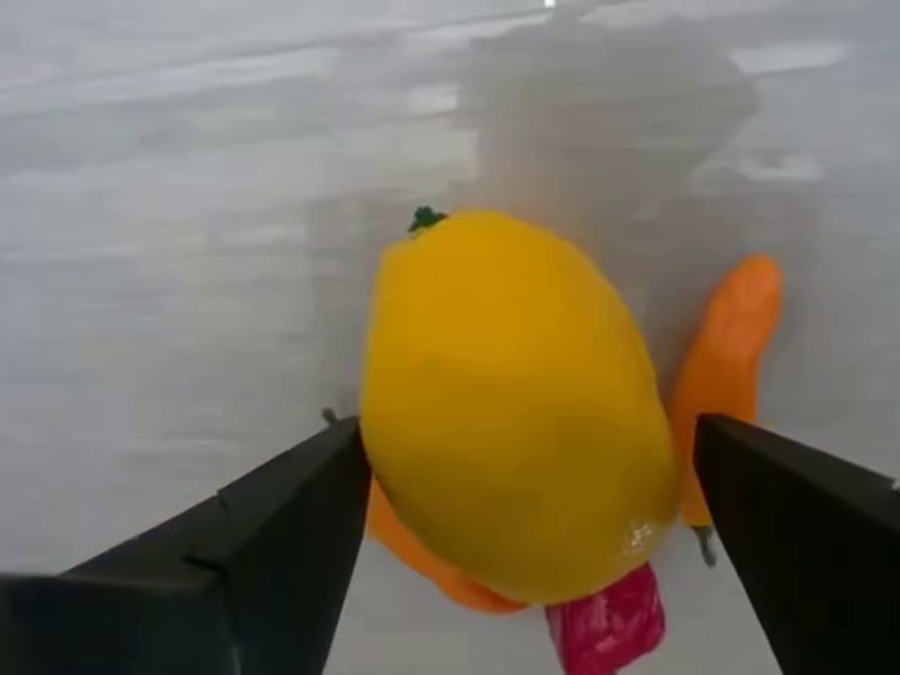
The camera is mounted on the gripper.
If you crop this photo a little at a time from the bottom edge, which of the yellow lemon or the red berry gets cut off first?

The red berry

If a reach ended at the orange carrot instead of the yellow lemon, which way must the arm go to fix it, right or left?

Left

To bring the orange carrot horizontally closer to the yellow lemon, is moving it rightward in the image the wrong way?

Yes

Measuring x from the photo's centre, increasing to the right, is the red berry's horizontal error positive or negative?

Positive

